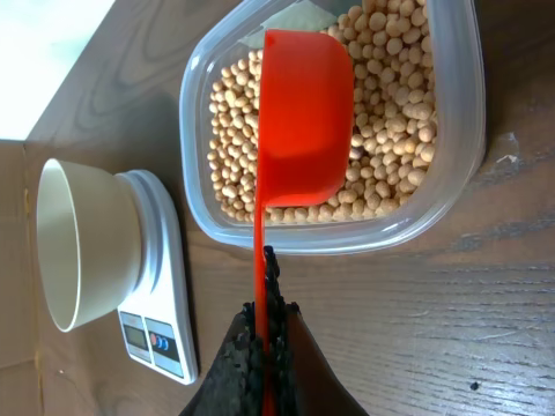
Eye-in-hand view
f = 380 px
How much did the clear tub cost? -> Can't tell from the photo.
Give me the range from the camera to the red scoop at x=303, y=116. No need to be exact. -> 11 cm
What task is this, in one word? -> Scooping
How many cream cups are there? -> There is one cream cup.
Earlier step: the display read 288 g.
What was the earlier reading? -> It was 288 g.
